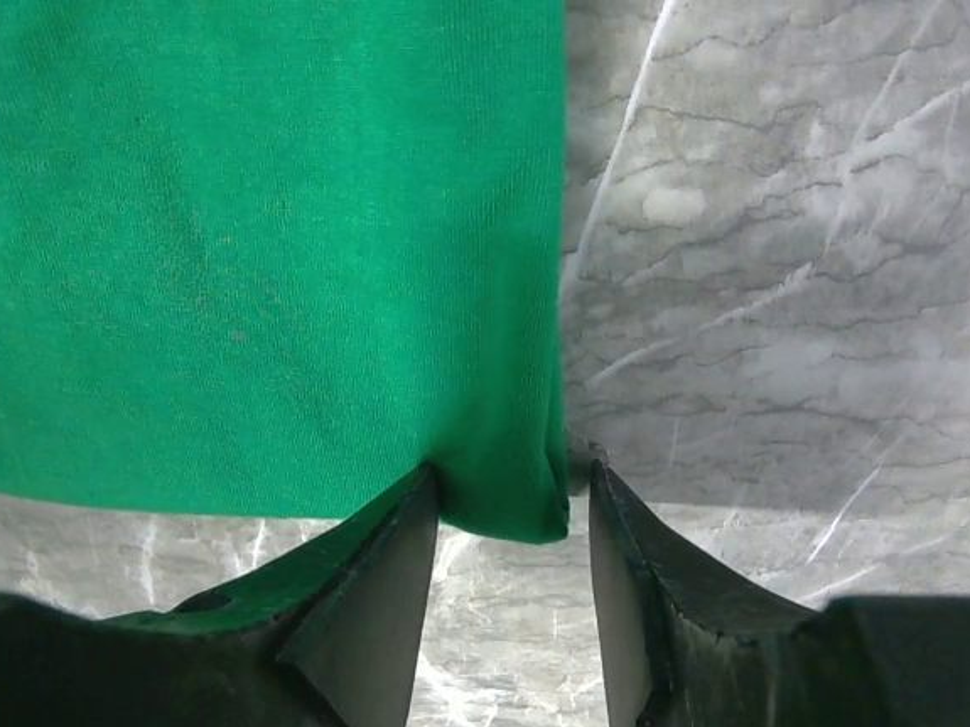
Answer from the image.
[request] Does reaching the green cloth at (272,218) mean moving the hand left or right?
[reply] left
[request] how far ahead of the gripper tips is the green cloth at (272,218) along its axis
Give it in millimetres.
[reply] 22
